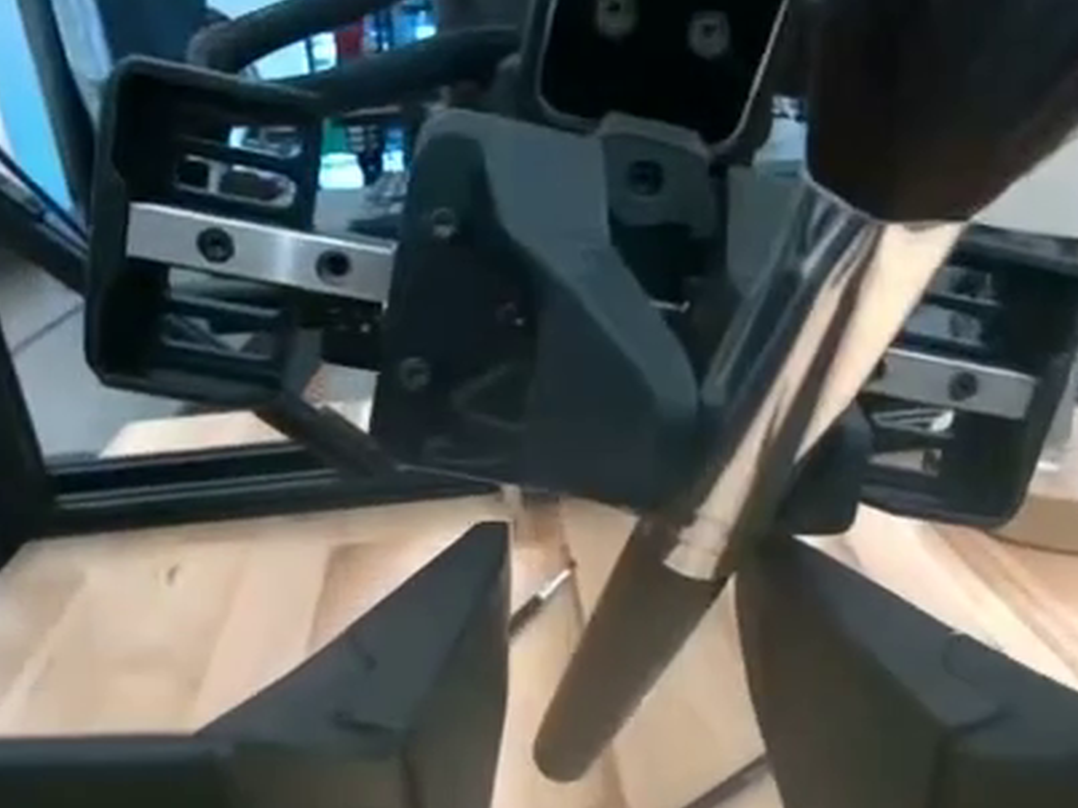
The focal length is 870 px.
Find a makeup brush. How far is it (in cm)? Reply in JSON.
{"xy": [988, 30], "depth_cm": 6.0}
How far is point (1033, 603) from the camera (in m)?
0.42
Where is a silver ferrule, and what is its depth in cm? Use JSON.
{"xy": [838, 295], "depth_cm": 7.7}
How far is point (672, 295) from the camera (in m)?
0.16
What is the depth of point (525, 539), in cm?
50.3
